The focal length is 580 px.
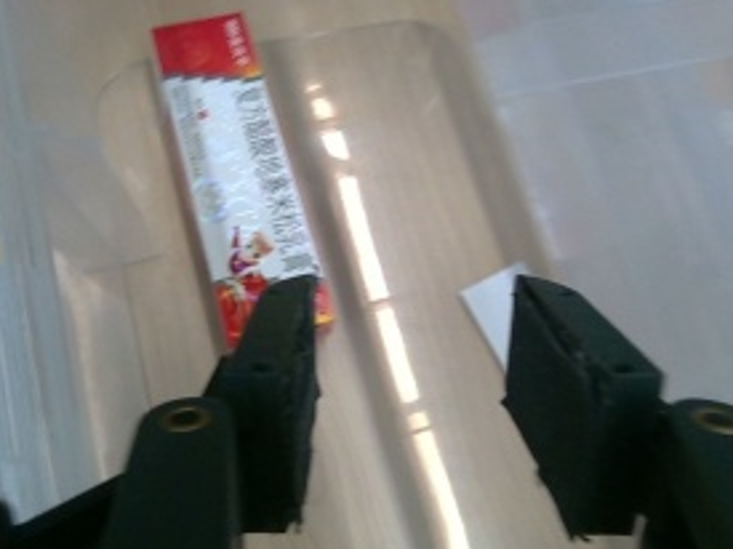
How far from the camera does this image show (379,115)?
265mm

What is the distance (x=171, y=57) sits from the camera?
0.749 ft

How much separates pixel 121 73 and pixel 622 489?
0.825 feet

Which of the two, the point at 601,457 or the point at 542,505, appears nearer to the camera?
the point at 601,457

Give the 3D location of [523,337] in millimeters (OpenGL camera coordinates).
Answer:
(26, -10, -95)

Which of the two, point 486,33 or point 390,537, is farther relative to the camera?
point 486,33

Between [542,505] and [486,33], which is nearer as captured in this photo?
[542,505]

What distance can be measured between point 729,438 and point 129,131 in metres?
0.241

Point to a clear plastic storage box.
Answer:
(41, 297)

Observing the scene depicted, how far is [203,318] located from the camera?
0.227 meters

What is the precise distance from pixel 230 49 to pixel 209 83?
1.8cm

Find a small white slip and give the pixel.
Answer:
(497, 315)

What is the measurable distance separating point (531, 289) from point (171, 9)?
9.33 inches

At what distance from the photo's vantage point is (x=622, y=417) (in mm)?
73

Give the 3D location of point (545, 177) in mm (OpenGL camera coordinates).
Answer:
(82, 45, -268)

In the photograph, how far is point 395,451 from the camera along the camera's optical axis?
8.78 inches

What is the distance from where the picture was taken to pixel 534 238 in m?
0.258

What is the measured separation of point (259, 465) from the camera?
0.256 ft

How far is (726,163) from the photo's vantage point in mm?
285
